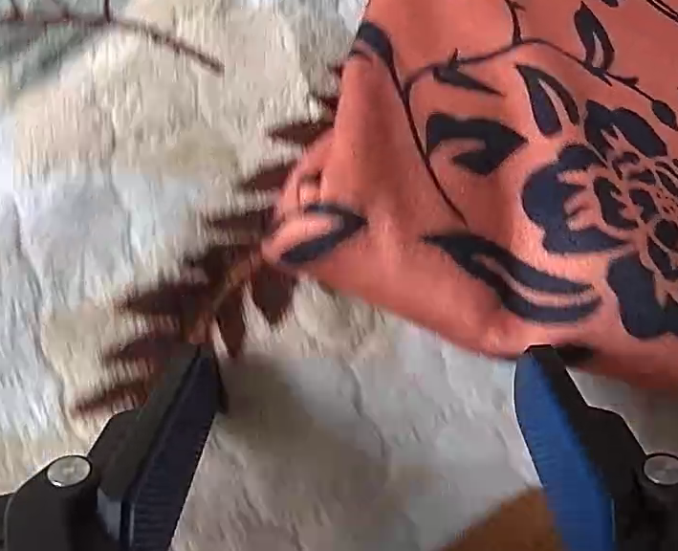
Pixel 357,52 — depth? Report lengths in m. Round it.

0.15 m.

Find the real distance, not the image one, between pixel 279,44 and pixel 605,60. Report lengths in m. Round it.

0.11 m.

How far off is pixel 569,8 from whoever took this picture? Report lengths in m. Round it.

0.17 m.

